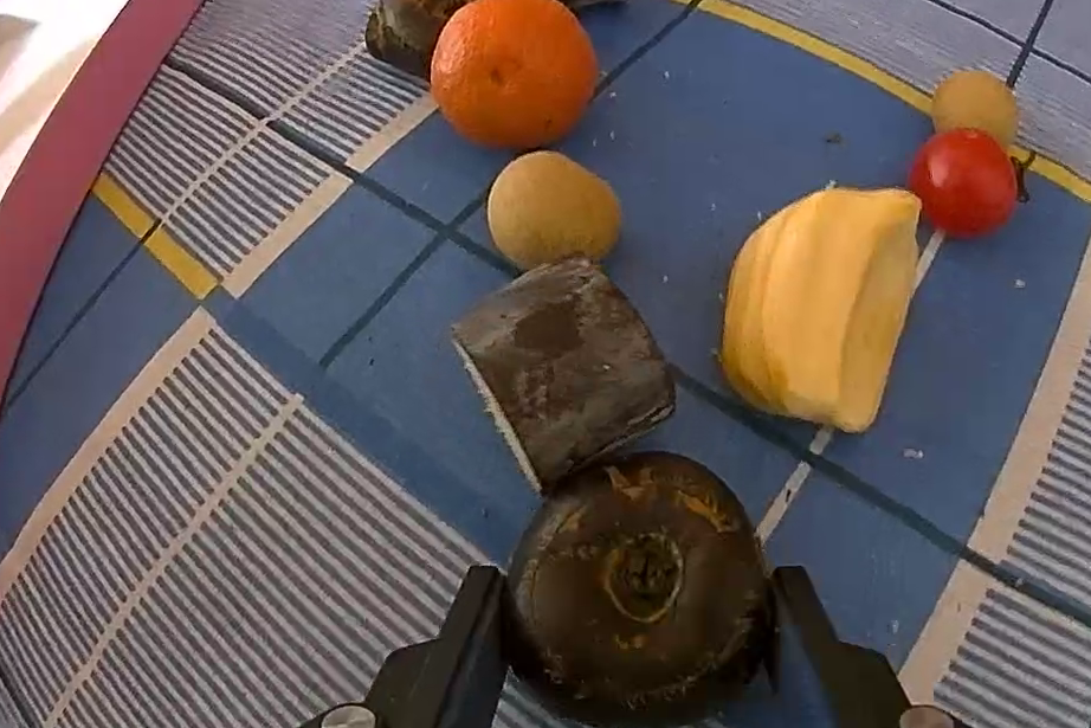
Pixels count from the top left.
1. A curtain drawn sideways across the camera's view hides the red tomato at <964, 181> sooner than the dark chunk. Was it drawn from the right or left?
Right
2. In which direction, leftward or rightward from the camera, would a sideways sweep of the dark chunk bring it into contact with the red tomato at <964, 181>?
Rightward
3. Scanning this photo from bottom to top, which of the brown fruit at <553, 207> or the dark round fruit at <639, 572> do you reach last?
The brown fruit
